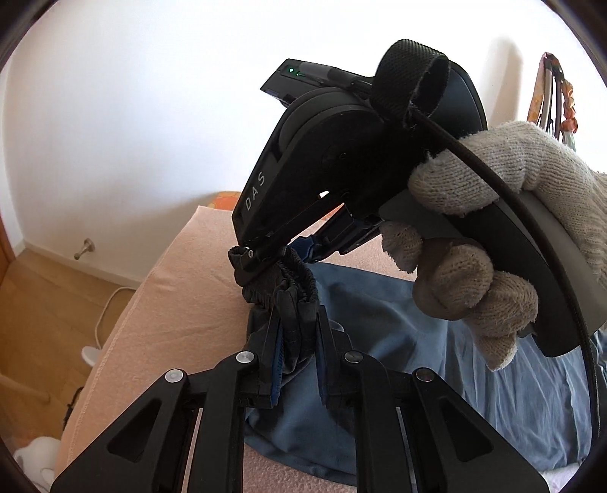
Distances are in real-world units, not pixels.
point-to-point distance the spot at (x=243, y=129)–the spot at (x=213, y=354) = 327 millimetres.
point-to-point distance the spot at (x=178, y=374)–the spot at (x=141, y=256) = 569 millimetres.
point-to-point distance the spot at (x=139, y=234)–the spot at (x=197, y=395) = 540 millimetres.
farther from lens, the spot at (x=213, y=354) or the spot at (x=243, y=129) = The spot at (x=243, y=129).
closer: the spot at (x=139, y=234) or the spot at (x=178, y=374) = The spot at (x=178, y=374).
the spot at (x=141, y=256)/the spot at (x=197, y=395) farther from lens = The spot at (x=141, y=256).
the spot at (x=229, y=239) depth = 272 millimetres.
